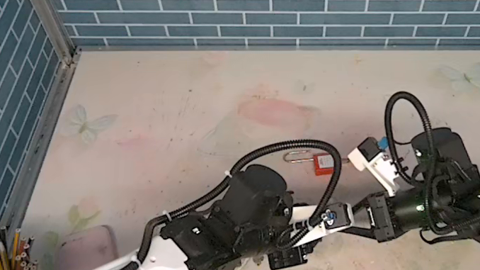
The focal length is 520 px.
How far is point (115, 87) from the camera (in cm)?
116.9
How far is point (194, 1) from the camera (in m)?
1.171
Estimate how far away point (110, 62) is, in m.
1.226
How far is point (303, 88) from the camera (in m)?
1.167
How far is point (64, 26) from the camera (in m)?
1.219
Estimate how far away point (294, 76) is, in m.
1.204
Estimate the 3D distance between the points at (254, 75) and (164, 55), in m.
0.222
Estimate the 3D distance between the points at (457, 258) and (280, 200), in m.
0.430
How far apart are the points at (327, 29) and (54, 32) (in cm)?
63.1
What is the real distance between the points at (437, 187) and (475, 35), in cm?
68.6
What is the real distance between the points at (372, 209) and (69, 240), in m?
0.533
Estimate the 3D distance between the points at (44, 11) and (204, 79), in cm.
38.2
